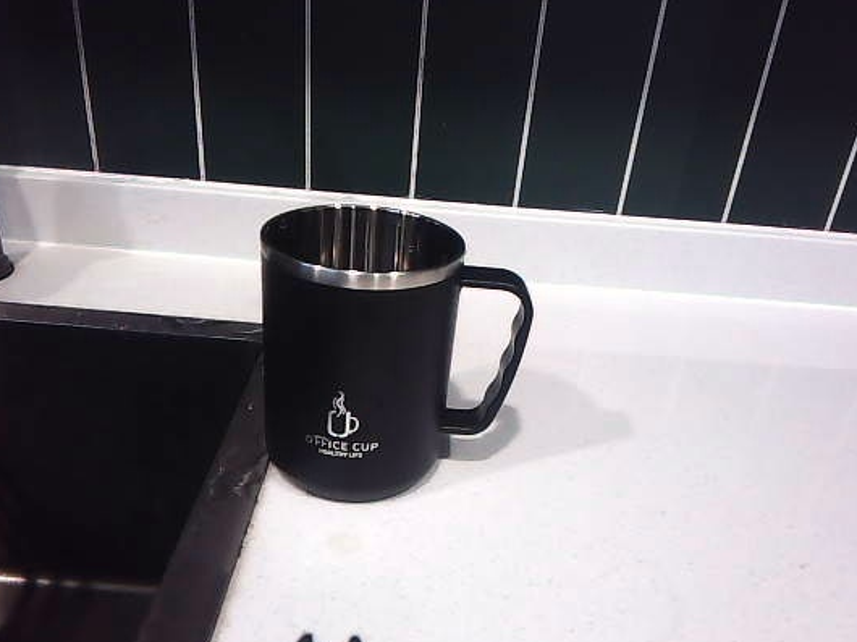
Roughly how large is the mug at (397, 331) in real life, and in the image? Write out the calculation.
Real size ≈ 12.7 cm
Endpoints: (394, 211), (401, 491)
Size in the image = √((401 − 394)² + (491 − 211)²) = 280 px
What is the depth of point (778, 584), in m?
0.299
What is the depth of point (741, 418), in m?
0.412
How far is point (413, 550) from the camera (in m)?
0.302
